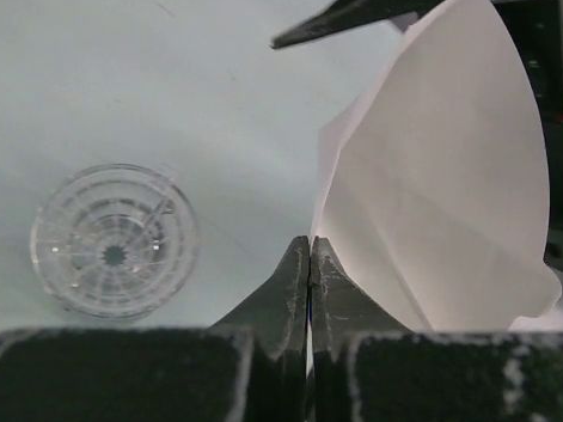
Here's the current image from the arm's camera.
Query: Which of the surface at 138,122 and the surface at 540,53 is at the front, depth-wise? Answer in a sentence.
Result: Of the surface at 138,122 and the surface at 540,53, nearest the camera position is the surface at 540,53.
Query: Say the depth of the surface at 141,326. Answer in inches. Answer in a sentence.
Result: In camera coordinates, the surface at 141,326 has a depth of 18.8 inches.
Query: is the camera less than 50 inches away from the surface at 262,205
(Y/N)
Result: Y
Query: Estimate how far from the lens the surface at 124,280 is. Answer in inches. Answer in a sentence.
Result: The distance between the camera and the surface at 124,280 comes out to 13.7 inches.
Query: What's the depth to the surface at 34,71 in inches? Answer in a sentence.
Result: From the lens, the surface at 34,71 is about 19.7 inches away.
